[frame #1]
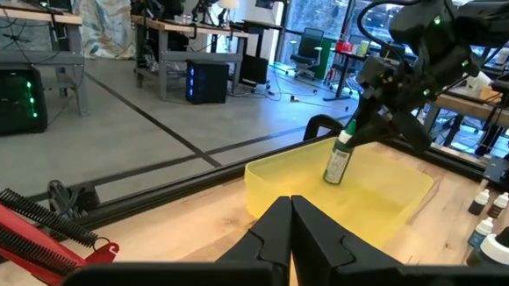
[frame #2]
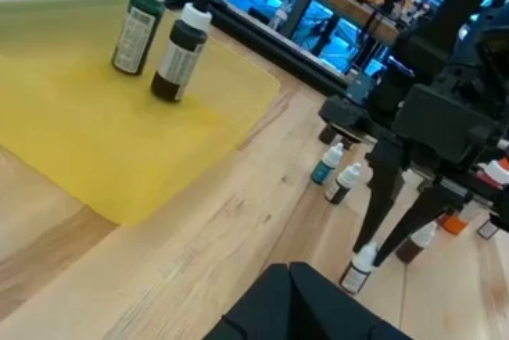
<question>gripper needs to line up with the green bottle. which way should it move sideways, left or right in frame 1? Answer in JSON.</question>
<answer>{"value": "right"}</answer>
